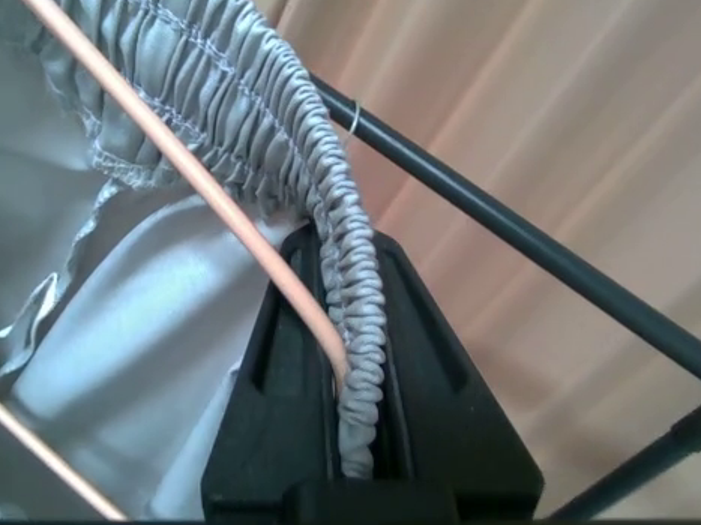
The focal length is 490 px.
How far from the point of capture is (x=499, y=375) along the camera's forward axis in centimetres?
67.8

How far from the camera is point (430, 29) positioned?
532mm

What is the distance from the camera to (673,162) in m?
0.507

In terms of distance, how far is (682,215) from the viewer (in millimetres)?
520

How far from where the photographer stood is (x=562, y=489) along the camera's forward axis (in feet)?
2.337

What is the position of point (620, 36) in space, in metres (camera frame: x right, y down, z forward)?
(0.253, -0.213, 0.483)

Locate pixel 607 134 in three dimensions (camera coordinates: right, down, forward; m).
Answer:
(0.257, -0.130, 0.517)

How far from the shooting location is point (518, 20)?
50.8cm

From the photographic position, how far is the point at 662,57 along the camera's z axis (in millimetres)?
478

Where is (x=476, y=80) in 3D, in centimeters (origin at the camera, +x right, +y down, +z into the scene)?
(13.4, -19.8, 54.2)

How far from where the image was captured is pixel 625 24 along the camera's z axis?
478mm

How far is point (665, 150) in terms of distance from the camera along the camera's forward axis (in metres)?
0.506
